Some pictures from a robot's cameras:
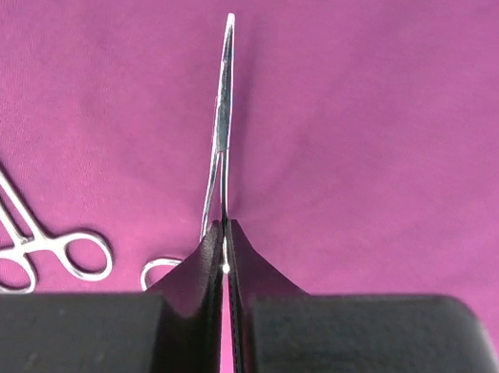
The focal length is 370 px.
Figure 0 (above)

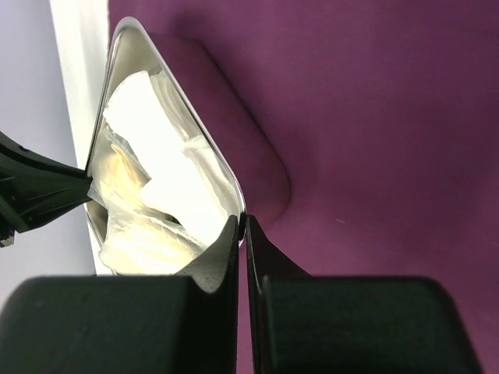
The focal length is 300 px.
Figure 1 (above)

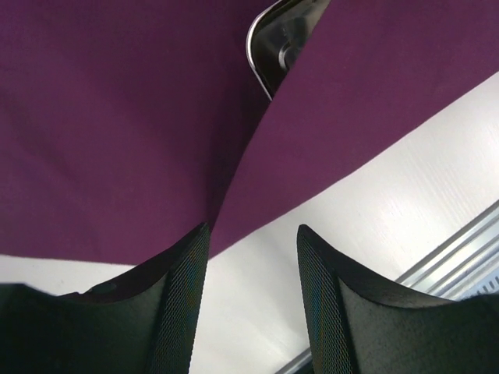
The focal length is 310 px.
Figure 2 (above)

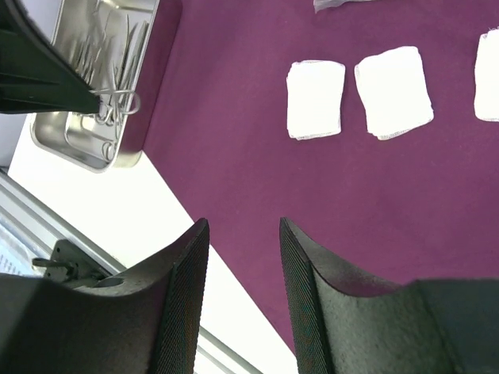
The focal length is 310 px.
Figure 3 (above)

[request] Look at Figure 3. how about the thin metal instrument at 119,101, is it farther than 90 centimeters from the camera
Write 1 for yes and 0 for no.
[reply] 0
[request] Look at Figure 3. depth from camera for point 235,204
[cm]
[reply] 32.8 centimeters
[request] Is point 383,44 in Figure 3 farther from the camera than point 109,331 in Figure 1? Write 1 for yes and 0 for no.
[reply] 1
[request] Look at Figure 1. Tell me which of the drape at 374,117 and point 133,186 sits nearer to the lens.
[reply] the drape at 374,117
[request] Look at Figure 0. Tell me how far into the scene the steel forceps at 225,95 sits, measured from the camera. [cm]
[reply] 13.0 centimeters
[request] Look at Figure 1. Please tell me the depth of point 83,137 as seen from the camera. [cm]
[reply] 43.0 centimeters
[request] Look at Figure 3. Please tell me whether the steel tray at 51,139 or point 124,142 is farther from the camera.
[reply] the steel tray at 51,139
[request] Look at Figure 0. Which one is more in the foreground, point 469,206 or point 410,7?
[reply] point 410,7
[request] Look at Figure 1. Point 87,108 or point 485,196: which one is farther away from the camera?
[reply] point 87,108
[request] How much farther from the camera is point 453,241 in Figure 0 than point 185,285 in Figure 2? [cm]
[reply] 8.0 centimeters
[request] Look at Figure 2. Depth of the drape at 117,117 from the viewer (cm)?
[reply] 27.6 centimeters
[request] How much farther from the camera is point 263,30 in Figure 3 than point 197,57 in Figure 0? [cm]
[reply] 19.7 centimeters
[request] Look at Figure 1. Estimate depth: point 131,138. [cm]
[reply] 21.0 centimeters
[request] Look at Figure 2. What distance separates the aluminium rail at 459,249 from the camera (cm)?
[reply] 41.3 centimeters
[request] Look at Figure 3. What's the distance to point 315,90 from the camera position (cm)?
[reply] 28.7 centimeters
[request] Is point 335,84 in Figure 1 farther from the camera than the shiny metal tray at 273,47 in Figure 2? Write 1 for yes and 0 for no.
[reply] 0
